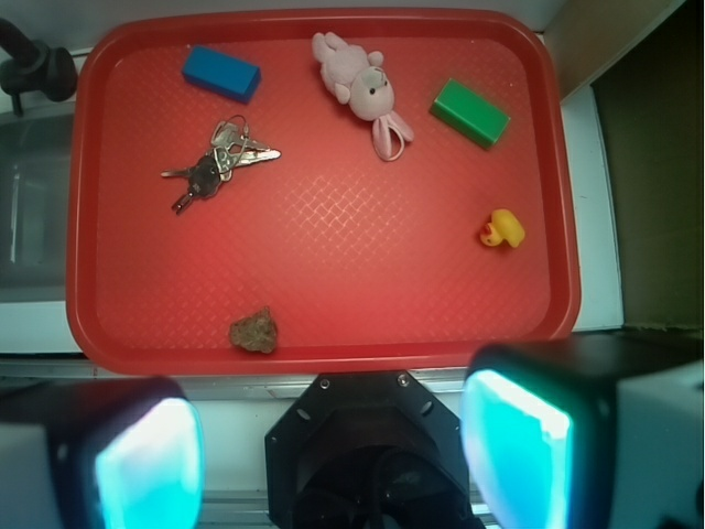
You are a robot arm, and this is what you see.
Q1. What is the distance between the camera and the green block at pixel (472, 112)?
[A] 0.300 m
[B] 0.441 m
[C] 0.204 m
A1. A

Q2. What is the distance between the camera and the brown rock at pixel (253, 331)?
[A] 0.748 m
[B] 0.285 m
[C] 0.462 m
A2. B

Q3. What is the distance between the camera and the blue block at pixel (221, 73)?
[A] 0.607 m
[B] 0.303 m
A3. B

Q4. What is the distance between the camera and the red tray at pixel (318, 331)?
[A] 0.162 m
[B] 0.542 m
[C] 0.994 m
[D] 0.296 m
A4. D

Q5. What is the distance between the camera and the yellow duck at pixel (501, 230)?
[A] 0.142 m
[B] 0.601 m
[C] 1.236 m
[D] 0.292 m
A5. D

Q6. What is the distance between the camera and the pink plush toy at pixel (362, 92)?
[A] 0.107 m
[B] 0.289 m
[C] 0.176 m
A6. B

Q7. What is the depth value of the spot at pixel (66, 92)?
[A] 0.315 m
[B] 0.524 m
A7. A

